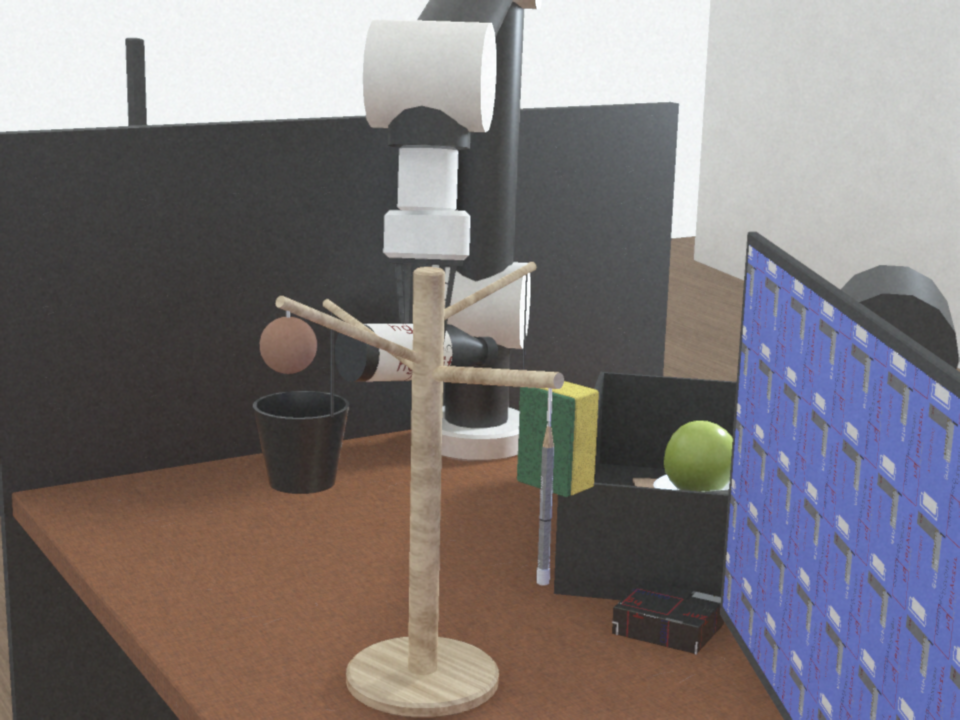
Which of the ball at x=288, y=345 and the cup at x=301, y=441 is at the front, depth-wise?

the ball

Is the sponge at x=566, y=434 more than 6 ft from where the picture was taken? Write 1 for yes and 0 for no.

0

Note to self: check how much farther point x=787, y=185 is from the camera than the box at x=668, y=616. Report lengths in feet.

15.0 ft

